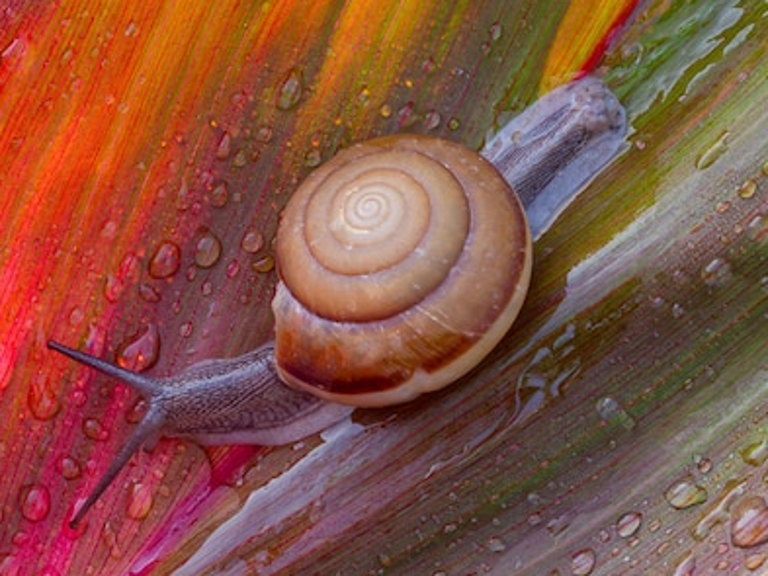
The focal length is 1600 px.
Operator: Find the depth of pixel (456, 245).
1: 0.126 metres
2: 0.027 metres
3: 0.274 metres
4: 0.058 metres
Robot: 1: 0.126 metres
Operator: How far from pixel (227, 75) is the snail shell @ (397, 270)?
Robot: 0.021 metres.
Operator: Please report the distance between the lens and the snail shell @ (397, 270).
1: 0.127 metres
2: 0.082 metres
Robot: 1: 0.127 metres
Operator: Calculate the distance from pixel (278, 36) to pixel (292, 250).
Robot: 0.017 metres.
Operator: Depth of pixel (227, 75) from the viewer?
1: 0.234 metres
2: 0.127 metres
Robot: 2: 0.127 metres
